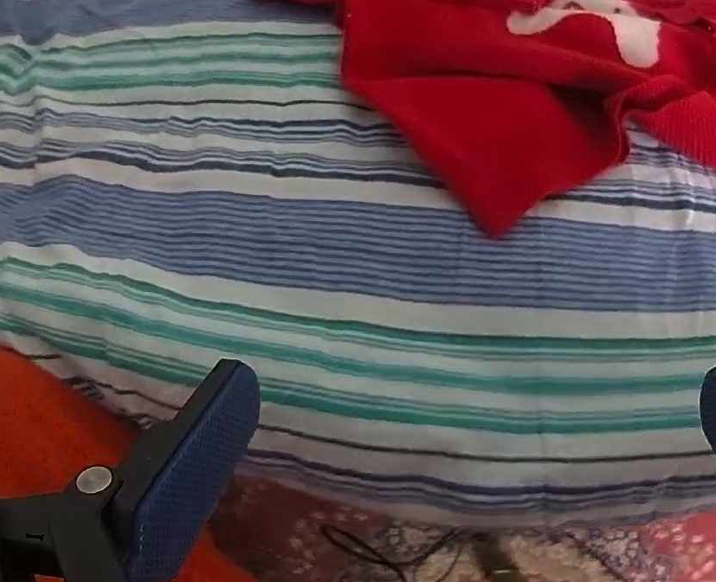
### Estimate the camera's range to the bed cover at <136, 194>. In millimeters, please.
314 mm.

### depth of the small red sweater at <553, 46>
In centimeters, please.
32 cm.

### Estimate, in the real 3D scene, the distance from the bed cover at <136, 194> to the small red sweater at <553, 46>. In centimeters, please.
29 cm.

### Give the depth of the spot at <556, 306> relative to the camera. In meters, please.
0.27 m.

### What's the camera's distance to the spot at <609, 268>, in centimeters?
27 cm.

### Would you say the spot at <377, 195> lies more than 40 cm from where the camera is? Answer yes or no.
No.

